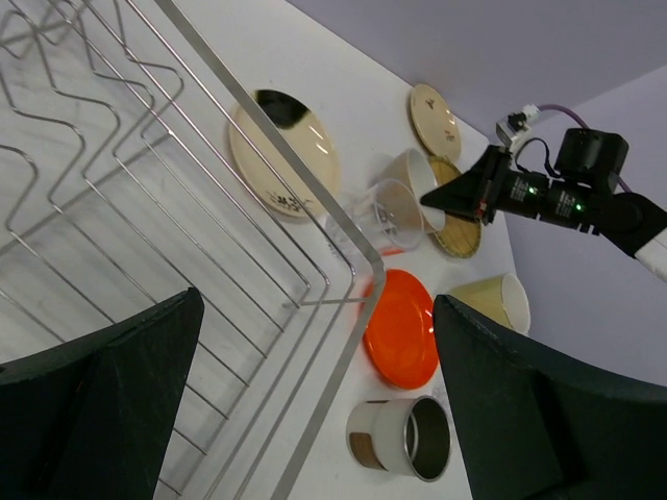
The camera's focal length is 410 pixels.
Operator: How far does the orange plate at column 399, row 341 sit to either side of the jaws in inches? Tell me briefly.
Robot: Just about 3.5 in right.
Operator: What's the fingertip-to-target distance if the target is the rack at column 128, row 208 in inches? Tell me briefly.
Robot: That's about 9.9 in.
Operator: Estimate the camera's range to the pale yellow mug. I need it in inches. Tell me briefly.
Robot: 20.4 in.
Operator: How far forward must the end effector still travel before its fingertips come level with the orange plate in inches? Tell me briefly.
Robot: Around 6.4 in forward.
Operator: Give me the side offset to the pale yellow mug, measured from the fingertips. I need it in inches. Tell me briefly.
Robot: Estimate: 8.5 in right.
